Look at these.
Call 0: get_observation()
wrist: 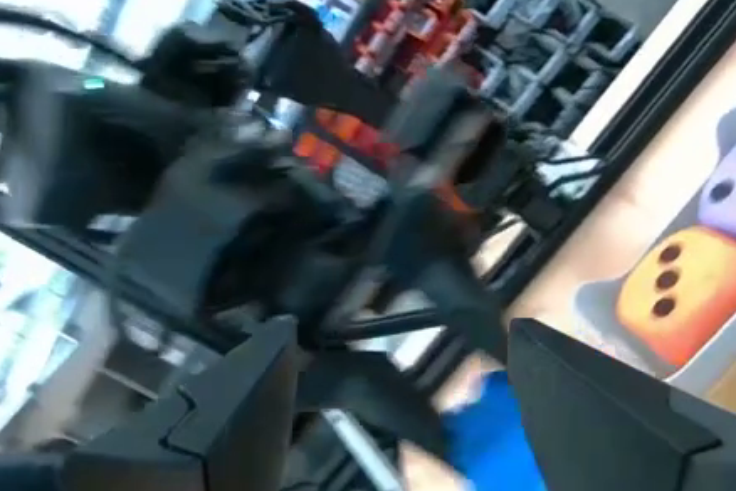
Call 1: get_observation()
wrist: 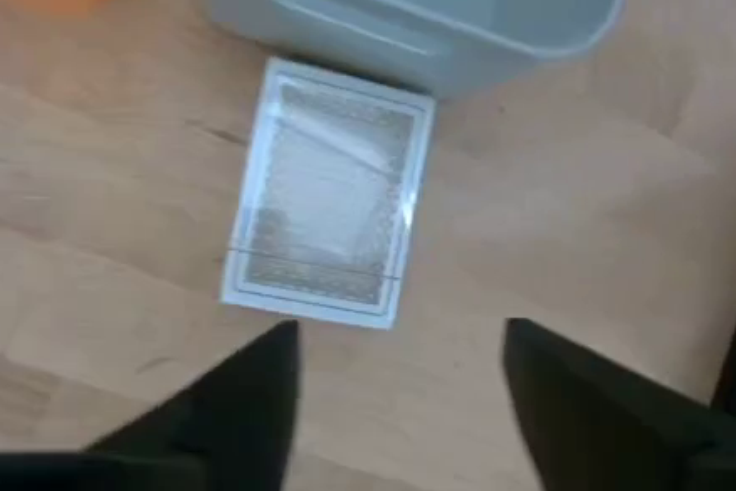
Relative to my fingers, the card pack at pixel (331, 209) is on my left.
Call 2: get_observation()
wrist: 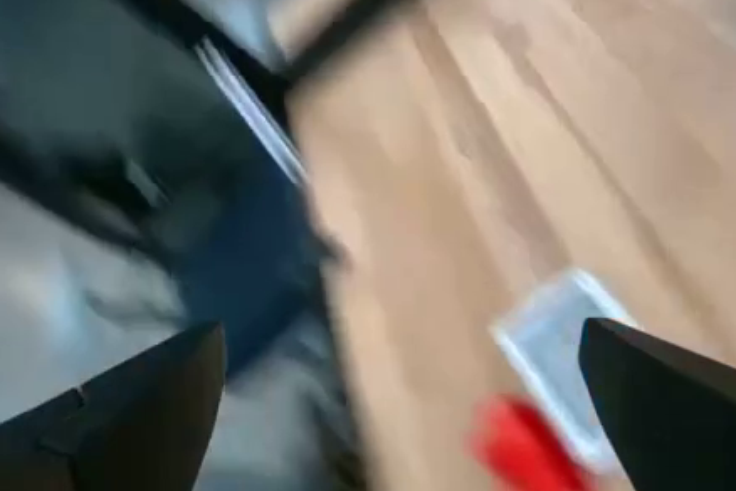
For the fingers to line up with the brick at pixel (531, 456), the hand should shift 8.4 cm right.
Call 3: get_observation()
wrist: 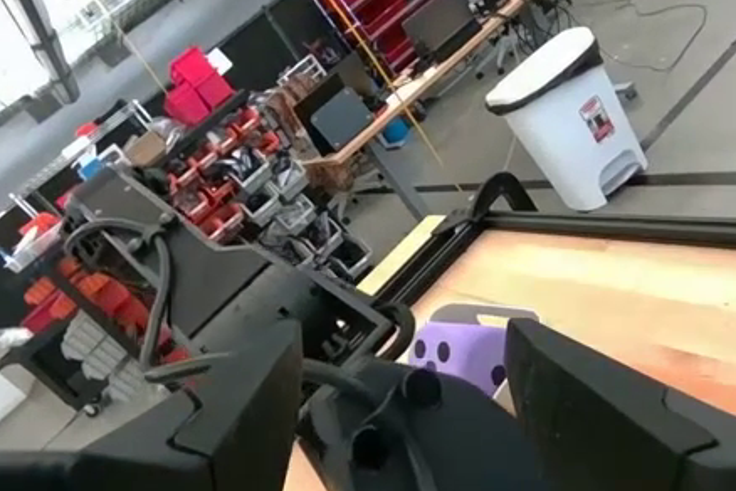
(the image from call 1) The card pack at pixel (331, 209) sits 23.0 cm from the camera.
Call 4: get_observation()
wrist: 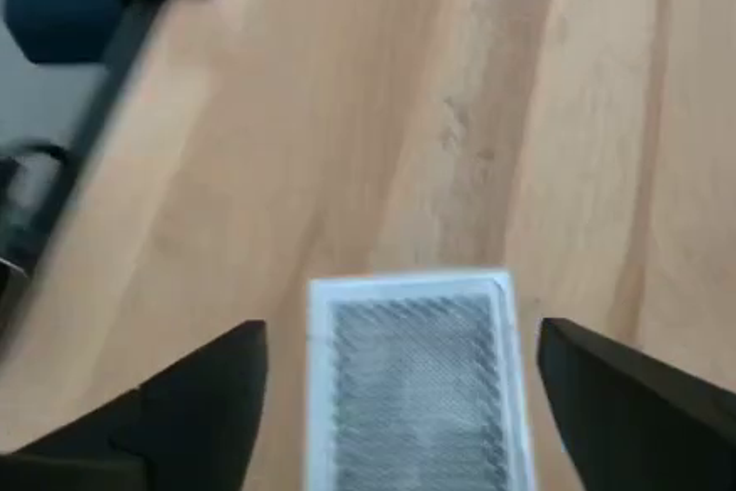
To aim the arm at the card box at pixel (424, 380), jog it 1.2 cm right and 4.0 cm down.
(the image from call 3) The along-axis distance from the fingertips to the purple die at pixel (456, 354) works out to 27.7 cm.
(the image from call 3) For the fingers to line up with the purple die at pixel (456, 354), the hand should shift 7.4 cm right.
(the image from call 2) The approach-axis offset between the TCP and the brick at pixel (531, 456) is 12.8 cm.
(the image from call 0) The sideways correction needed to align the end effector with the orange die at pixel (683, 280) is 19.7 cm right.
